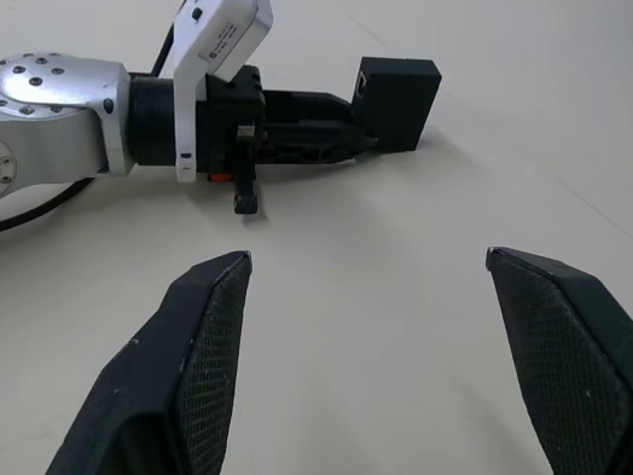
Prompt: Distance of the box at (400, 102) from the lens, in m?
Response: about 0.278 m

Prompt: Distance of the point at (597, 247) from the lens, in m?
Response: about 0.250 m

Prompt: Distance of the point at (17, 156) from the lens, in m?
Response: about 0.222 m

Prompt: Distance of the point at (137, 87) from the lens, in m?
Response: about 0.239 m

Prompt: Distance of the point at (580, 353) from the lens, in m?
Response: about 0.067 m

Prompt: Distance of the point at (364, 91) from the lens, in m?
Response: about 0.270 m

